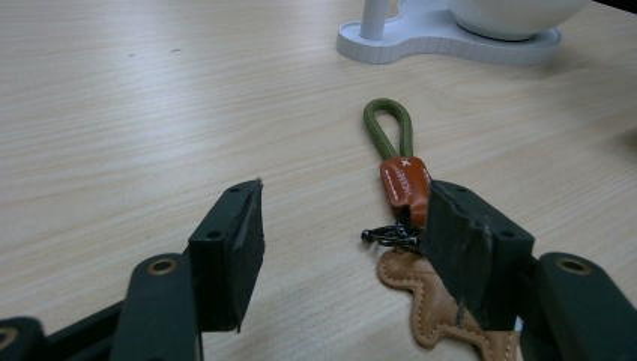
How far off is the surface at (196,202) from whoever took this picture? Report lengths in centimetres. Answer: approx. 15.3 cm
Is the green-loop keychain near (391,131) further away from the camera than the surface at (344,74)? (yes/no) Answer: no
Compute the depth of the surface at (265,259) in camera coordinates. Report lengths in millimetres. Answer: approx. 135 mm
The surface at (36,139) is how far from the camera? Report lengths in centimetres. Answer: approx. 17.4 cm
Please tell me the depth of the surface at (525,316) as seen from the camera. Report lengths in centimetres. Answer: approx. 6.7 cm
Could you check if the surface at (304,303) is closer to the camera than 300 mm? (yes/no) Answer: yes
